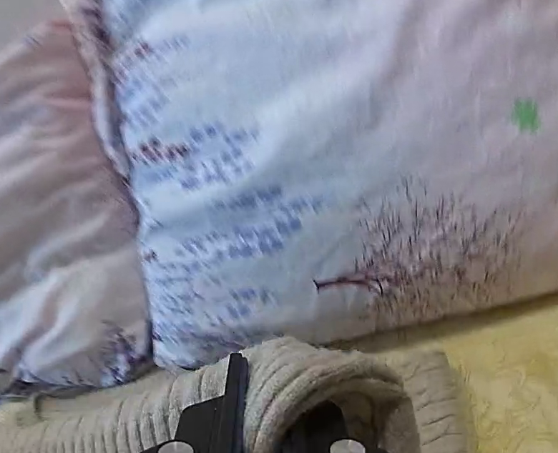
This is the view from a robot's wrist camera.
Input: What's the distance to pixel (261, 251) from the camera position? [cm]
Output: About 29.2 centimetres from the camera.
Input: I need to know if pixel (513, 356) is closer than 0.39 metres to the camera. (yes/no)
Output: yes
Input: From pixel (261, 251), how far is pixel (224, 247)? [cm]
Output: I get 2.7 centimetres.
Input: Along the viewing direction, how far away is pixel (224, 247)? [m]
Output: It's 0.302 metres away.
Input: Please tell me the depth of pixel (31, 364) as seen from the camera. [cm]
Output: Roughly 35.2 centimetres.
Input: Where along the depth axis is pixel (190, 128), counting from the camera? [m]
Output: That's 0.311 metres.
